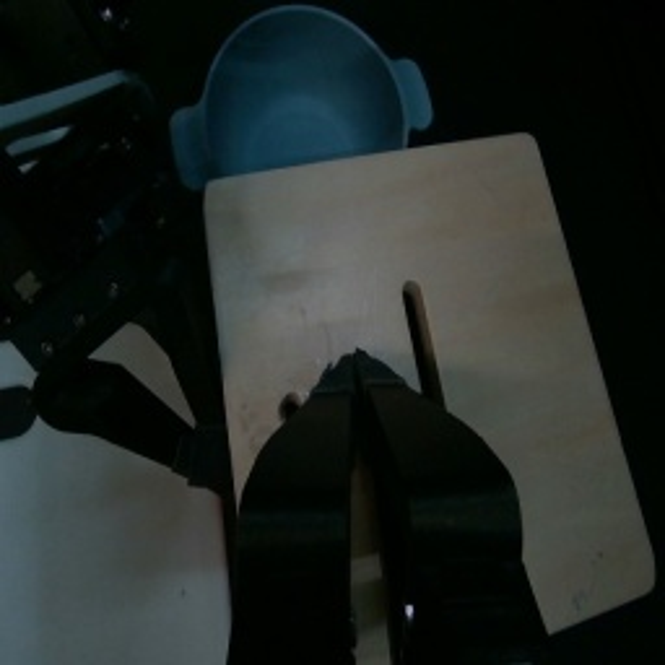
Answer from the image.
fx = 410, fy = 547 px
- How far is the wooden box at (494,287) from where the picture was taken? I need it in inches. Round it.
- Seen from the camera, the wooden box at (494,287) lies at a depth of 6 in.
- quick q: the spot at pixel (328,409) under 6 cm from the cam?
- no
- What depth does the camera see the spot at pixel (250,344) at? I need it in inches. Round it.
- Along the camera's viewing axis, the spot at pixel (250,344) is 6 in out.
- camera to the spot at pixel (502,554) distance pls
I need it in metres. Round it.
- From where the picture was taken, the spot at pixel (502,554) is about 0.07 m away.
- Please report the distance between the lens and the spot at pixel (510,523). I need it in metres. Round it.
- Looking through the camera, the spot at pixel (510,523) is about 0.07 m away.
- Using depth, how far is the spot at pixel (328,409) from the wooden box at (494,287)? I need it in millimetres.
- The 3D distance between the spot at pixel (328,409) and the wooden box at (494,287) comes to 92 mm.
